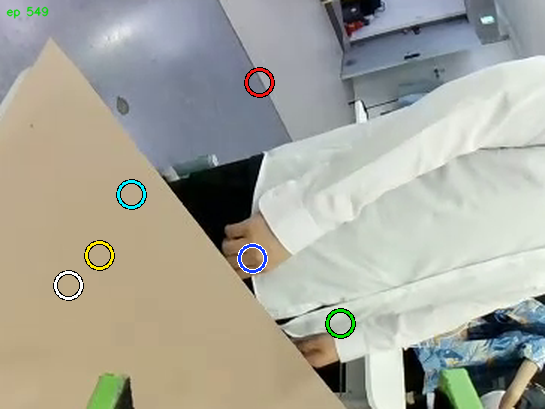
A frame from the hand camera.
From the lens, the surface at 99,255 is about forty-one centimetres away.
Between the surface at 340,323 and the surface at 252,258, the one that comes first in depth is the surface at 252,258.
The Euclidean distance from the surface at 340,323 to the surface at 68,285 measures fifty-nine centimetres.
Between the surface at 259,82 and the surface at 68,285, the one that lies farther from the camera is the surface at 259,82.
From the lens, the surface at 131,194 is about forty-seven centimetres away.
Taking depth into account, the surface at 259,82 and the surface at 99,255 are three hundred thirty-two centimetres apart.
